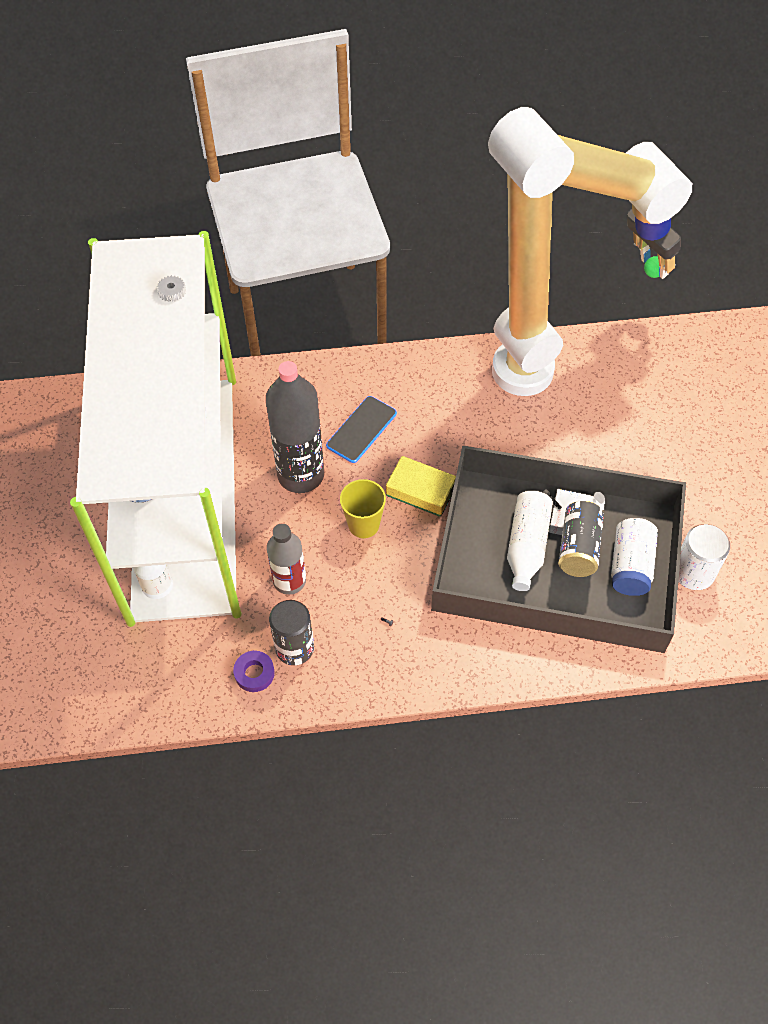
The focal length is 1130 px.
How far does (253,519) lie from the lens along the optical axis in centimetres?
204.5

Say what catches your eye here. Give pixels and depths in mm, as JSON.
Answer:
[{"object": "can", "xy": [581, 538], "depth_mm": 1900}]

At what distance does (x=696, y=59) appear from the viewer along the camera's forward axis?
13.616 ft

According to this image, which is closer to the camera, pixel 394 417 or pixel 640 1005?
pixel 394 417

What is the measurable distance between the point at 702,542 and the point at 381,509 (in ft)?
1.781

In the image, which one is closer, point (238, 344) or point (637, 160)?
point (637, 160)

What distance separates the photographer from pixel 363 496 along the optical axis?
6.603 ft

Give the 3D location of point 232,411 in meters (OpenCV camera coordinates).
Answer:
(-0.290, -0.192, 2.161)

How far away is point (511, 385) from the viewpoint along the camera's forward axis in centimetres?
216.2

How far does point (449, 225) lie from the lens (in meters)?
3.723

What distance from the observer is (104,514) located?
2.052 meters

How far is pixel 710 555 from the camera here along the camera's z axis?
1876mm

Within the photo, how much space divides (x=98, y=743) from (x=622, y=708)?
1483 millimetres

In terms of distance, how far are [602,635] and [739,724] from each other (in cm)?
112.0

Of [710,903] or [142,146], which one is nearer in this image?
[710,903]

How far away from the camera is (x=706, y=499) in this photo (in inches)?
81.18

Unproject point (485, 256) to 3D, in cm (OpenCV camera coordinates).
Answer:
(32.8, -82.5, 365.2)

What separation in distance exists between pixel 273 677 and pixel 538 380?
2.509 feet
